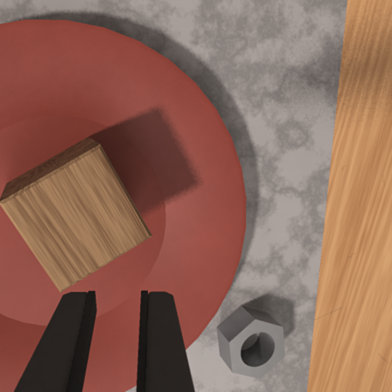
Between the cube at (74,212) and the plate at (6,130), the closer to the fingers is the cube.
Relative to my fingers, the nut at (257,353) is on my right.
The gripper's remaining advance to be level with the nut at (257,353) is 12.6 cm.
